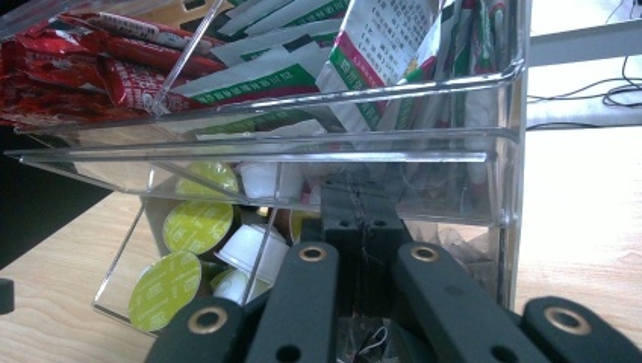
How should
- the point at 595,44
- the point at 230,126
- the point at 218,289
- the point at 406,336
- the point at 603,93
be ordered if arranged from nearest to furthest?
the point at 406,336
the point at 230,126
the point at 218,289
the point at 595,44
the point at 603,93

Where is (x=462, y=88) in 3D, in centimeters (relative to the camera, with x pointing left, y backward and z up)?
(-3.1, -7.1, 2.0)

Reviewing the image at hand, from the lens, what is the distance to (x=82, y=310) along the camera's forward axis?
1.162 ft

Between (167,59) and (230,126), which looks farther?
(167,59)

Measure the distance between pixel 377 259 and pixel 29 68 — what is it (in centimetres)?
18.5

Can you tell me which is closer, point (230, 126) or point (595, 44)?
point (230, 126)

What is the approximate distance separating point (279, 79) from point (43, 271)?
1.657 ft

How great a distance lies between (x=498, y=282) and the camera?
14.1 centimetres

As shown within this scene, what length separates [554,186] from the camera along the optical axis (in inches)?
12.73

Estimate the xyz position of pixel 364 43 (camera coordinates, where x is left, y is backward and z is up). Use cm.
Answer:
(-1.6, -11.8, 5.0)

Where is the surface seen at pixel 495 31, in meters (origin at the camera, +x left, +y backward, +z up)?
(-0.054, -0.100, 0.046)

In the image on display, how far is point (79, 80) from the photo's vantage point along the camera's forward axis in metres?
0.144

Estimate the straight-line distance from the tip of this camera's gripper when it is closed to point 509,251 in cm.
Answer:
7.0

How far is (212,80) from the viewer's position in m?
0.133

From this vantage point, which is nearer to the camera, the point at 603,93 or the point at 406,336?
the point at 406,336

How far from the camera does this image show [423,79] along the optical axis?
0.100 metres

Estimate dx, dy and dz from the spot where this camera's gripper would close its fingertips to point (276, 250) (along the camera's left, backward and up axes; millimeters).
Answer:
(38, -103, -39)

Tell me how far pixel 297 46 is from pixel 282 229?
0.471 feet

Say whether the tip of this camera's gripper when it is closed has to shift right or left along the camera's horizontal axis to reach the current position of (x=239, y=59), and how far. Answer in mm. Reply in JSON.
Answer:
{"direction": "left", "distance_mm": 46}

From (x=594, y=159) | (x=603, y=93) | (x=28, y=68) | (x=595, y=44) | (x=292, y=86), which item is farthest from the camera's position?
(x=603, y=93)

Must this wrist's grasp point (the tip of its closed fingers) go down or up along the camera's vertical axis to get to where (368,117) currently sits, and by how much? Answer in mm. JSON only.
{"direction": "up", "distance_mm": 31}

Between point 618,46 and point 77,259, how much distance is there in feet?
7.552

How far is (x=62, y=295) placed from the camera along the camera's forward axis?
386 millimetres

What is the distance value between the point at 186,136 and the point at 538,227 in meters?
0.298

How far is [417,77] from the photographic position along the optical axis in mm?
98

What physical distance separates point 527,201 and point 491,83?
0.296 metres

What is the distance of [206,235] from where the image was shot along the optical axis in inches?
9.16
